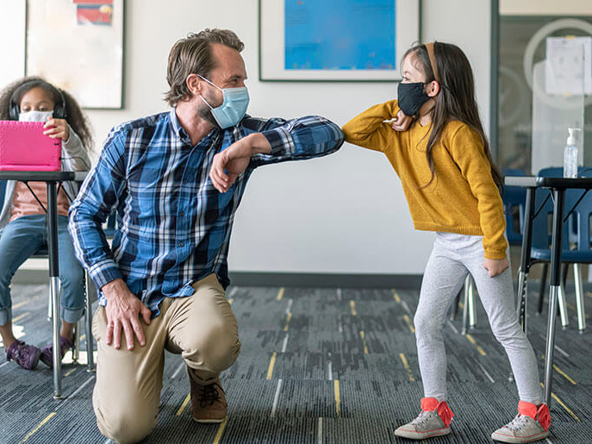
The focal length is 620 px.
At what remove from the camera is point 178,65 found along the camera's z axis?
177 cm

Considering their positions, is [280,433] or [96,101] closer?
[280,433]

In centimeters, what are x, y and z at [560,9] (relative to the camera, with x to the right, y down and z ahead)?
(168, -135, 387)

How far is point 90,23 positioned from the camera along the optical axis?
3.98 metres

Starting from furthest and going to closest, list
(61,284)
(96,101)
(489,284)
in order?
(96,101) > (61,284) > (489,284)

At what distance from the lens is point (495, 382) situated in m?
2.14

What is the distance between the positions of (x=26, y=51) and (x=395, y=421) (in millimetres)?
3442

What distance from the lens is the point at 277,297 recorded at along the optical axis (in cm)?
370

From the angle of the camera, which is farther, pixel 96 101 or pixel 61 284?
pixel 96 101

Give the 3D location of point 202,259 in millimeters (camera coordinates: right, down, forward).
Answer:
(-268, 108, 1764)

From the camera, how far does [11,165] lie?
80.9 inches

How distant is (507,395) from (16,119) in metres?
2.09

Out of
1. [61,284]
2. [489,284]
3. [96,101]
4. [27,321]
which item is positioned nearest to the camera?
[489,284]

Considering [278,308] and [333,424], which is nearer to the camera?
[333,424]

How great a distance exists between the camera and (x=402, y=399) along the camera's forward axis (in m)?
1.97

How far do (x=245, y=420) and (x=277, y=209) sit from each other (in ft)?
7.75

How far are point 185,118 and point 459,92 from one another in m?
0.76

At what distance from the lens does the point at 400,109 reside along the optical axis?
172 cm

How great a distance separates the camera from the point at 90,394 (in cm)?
200

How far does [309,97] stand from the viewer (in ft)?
13.1

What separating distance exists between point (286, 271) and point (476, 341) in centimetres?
164

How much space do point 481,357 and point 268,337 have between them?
92 cm

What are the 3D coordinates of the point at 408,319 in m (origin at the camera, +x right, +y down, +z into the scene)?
(0.58, 0.50, 3.16)
